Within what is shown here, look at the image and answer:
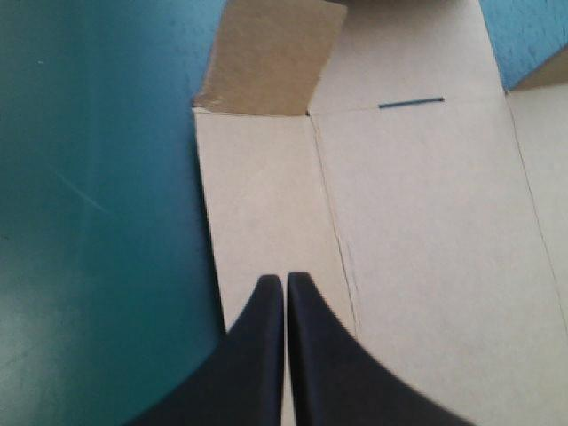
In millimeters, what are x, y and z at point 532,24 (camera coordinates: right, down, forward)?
(233, -154, 410)

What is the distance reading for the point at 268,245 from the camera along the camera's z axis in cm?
31.8

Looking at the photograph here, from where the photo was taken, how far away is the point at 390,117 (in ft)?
1.194

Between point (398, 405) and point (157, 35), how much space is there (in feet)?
1.099

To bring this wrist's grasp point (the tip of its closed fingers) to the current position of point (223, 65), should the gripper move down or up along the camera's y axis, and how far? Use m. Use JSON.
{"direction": "up", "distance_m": 0.113}

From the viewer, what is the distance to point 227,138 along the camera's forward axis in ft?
1.064

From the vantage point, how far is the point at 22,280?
0.949 feet

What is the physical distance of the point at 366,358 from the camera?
0.077m

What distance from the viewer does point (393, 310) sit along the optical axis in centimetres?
33.4

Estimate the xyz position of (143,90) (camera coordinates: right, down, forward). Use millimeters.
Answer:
(-102, -76, 329)

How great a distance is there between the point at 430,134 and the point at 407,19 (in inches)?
4.12

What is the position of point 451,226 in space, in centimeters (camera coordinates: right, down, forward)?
(13.8, 2.9, 35.7)

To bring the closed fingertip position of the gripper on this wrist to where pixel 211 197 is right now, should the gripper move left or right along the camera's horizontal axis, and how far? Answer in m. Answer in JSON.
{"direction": "left", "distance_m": 0.051}

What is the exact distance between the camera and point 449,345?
1.107 feet

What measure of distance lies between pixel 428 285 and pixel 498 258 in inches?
2.62

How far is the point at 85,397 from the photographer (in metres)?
0.283

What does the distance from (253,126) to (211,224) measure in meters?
0.081

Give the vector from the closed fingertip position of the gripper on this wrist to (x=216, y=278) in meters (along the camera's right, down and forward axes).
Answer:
(-0.047, 0.031, 0.193)

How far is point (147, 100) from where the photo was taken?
1.077 feet

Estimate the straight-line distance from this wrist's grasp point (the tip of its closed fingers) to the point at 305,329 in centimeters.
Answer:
3.4

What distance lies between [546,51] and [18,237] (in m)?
0.461

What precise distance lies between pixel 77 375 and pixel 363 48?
1.061 ft
